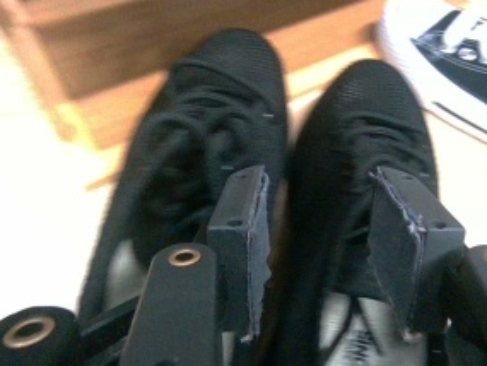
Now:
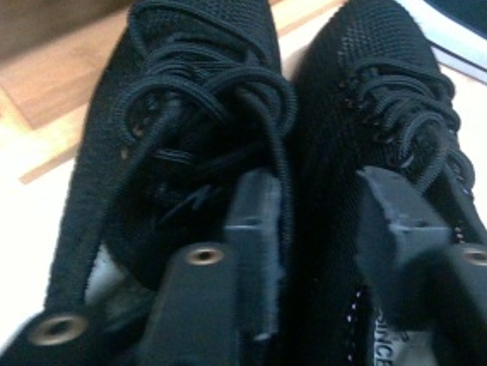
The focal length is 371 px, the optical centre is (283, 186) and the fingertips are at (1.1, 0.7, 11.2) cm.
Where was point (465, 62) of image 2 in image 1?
[476, 128]
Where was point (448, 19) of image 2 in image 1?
[460, 89]
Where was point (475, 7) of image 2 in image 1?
[485, 81]
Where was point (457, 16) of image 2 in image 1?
[468, 87]
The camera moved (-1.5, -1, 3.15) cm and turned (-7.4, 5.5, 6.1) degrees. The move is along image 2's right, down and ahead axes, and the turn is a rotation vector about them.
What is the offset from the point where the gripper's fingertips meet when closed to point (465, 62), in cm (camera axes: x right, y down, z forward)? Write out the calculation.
In image 1: (476, 128)
Lens distortion: small
With the camera's turn undone = (476, 128) rotated by (7.4, -5.5, -6.1) degrees = (429, 63)
Disparity in x = 429 - 465 = -36 px
Pixels from centre = 429 - 283 = 146 px
Depth = (focal length * move right - pixels from centre * move ahead) / disparity = (371 * (-1.5) - 146 * 3.15) / (-36) = (-556.5 - 459.9) / (-36) = -1016.4 / (-36) = 28.2 cm
Right of the camera = (x - centre x) * depth / focal length = (465 - 283) * 28.2 / 371 = 13.8 cm
Down from the camera = (y - centre y) * depth / focal length = (62 - 186) * 28.2 / 371 = -9.4 cm
From the fingertips = (right, down, depth) - fingertips = (13.8, -9.4, 28.2) - (1.1, 0.7, 11.2) = (12.7, -10.1, 17.0) cm
Would the fingertips close on that exact spot? no
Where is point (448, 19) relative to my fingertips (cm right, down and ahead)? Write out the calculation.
In image 1: (460, 89)
Lens distortion: small
With the camera's turn undone = (460, 89) rotated by (7.4, -5.5, -6.1) degrees = (411, 24)
Disparity in x = 411 - 448 = -37 px
Pixels from centre = 411 - 283 = 128 px
Depth = (focal length * move right - pixels from centre * move ahead) / disparity = (371 * (-1.5) - 128 * 3.15) / (-37) = (-556.5 - 403.2) / (-37) = -959.7 / (-37) = 25.9 cm
Right of the camera = (x - centre x) * depth / focal length = (448 - 283) * 25.9 / 371 = 11.5 cm
Down from the camera = (y - centre y) * depth / focal length = (19 - 186) * 25.9 / 371 = -11.7 cm
From the fingertips = (right, down, depth) - fingertips = (11.5, -11.7, 25.9) - (1.1, 0.7, 11.2) = (10.4, -12.4, 14.7) cm
Would the fingertips close on that exact spot? no
